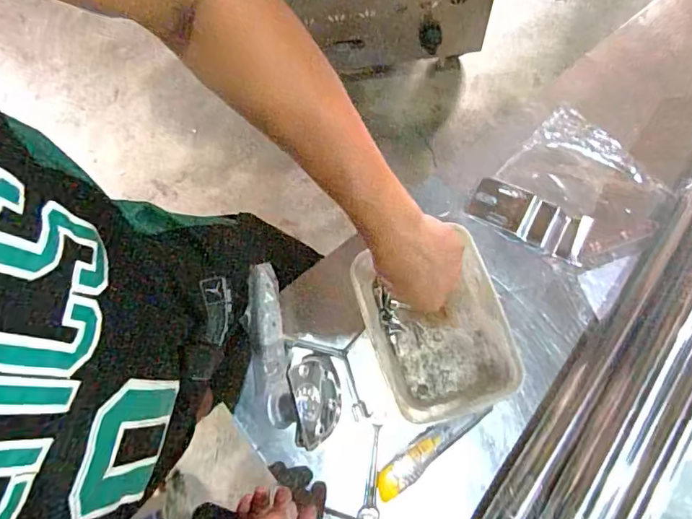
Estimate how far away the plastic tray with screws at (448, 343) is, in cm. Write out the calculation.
Opposite edges: (368, 251), (428, 424)
Real size ≈ 20.6 cm
Apparent size = sqrt((428 - 368)^2 + (424 - 251)^2) = 183 px
Focal length ≈ 500 px
Distance from the camera = focal length * real size / apparent size = 500 * 20.6 / 183 = 56.3 cm
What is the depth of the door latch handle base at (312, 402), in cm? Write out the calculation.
Opposite edges: (305, 355), (316, 448)
Real size ≈ 10.2 cm
Apparent size = sqrt((316 - 305)^2 + (448 - 355)^2) = 94 px
Distance from the camera = focal length * real size / apparent size = 500 * 10.2 / 94 = 54.3 cm
